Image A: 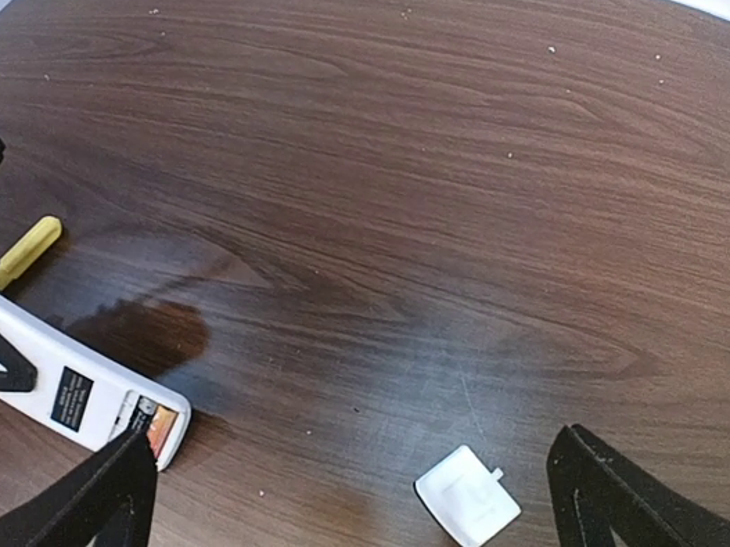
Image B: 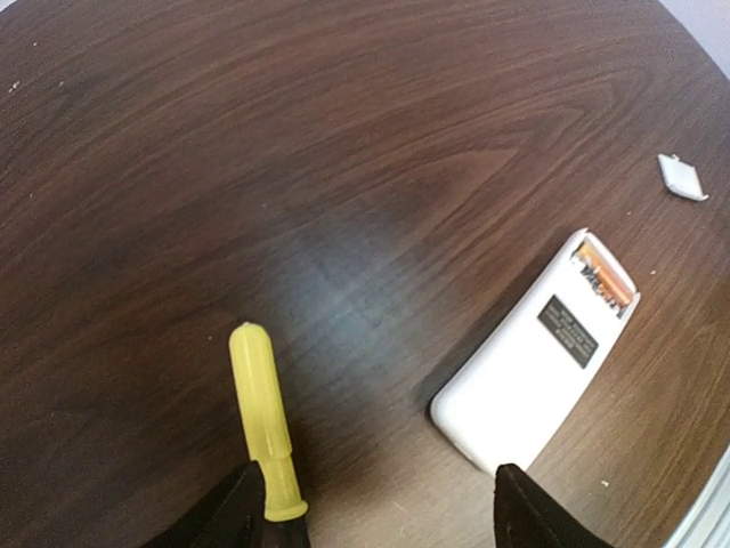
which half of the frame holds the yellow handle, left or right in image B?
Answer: Left.
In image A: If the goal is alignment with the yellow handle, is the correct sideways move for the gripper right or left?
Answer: Left.
